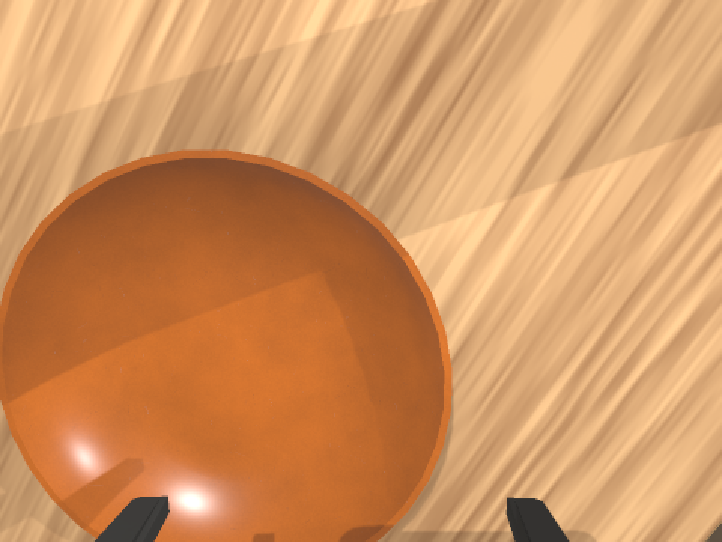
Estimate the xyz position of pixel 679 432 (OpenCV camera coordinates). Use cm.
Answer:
(14.1, 7.2, 27.5)

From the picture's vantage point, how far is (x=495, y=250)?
0.264m

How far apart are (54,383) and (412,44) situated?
207 mm

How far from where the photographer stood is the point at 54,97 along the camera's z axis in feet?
0.870

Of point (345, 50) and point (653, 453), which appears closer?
point (345, 50)

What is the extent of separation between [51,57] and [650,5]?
241 millimetres

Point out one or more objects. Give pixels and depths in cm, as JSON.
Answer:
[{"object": "bowl", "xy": [223, 354], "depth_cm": 28.0}]

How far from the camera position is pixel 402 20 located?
24.7 cm

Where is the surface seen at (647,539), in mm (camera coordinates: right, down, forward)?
(133, 125, 287)

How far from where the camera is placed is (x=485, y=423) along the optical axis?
0.924 feet

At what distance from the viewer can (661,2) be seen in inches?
9.37

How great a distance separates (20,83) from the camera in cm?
26.5

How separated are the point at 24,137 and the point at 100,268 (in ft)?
0.217

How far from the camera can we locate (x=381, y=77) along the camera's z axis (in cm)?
25.3

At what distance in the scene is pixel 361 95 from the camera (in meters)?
0.255

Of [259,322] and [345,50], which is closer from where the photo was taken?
[345,50]

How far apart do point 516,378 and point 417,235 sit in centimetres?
7.8
